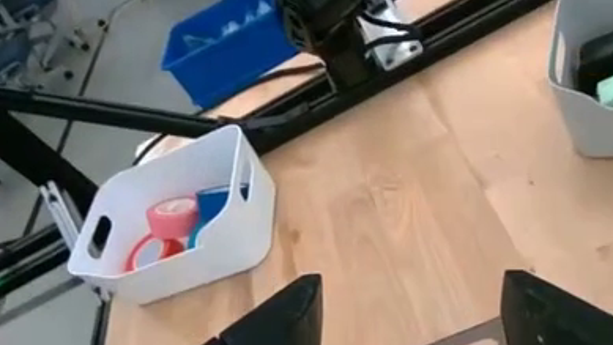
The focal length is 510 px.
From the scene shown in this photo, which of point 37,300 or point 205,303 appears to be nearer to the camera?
point 205,303

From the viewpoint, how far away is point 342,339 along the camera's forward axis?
404 millimetres

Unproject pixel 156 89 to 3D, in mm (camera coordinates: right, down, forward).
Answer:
(-875, -490, 3167)

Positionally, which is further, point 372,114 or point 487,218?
point 372,114

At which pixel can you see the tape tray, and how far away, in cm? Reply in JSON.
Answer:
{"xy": [178, 226], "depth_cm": 55.4}

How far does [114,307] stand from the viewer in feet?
1.93

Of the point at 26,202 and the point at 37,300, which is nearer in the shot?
the point at 37,300

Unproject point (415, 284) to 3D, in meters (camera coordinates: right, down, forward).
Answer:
(0.089, 0.091, 0.404)

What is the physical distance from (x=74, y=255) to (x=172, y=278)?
109 millimetres

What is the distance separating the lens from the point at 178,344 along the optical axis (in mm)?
498

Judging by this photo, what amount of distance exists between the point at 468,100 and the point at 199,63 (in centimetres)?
190.8

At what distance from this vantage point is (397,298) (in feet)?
1.32

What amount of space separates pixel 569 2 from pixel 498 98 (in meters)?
0.11

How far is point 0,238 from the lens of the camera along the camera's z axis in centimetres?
304.7

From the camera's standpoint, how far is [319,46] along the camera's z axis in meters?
0.57

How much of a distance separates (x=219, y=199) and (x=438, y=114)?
242 mm

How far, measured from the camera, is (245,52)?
2240mm

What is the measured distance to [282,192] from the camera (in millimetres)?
570
